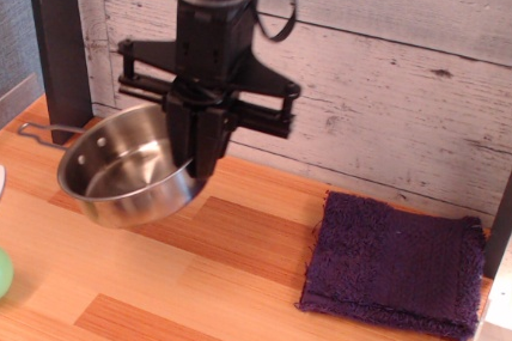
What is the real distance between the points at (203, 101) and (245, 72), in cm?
2.8
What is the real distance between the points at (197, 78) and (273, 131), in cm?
5.0
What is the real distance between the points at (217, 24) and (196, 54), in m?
0.022
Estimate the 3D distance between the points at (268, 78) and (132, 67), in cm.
7.7
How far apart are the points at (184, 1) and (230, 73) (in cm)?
4.9
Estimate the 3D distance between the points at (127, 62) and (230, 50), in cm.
6.6
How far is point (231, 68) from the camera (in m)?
0.380
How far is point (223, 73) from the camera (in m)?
0.374
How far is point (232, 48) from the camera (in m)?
0.370
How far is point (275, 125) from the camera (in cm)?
39.1
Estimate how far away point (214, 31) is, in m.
0.358
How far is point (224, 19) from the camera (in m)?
0.352
